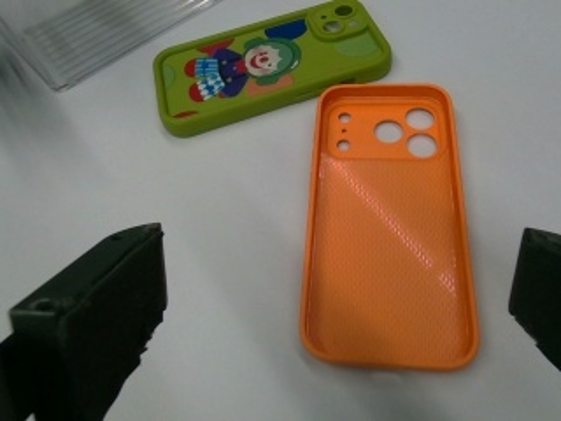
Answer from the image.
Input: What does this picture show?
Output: Two phone cases, one orange and one green with a cartoon figure, lie on a white surface between dark gripper fingers.
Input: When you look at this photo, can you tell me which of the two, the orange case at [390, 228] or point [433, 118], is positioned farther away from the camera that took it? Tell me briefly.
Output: Probably point [433, 118].
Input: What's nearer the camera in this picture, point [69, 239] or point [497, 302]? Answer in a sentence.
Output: The nearer one is point [497, 302].
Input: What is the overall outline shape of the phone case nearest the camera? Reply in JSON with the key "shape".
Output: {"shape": "rounded rectangle"}
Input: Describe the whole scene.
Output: An orange phone case lies on a white surface, with a green phone case decorated with a cartoon character behind it. Part of a clear, ridged plastic item is visible in the top left corner. Dark gripper fingers reach in from the left and right edges.
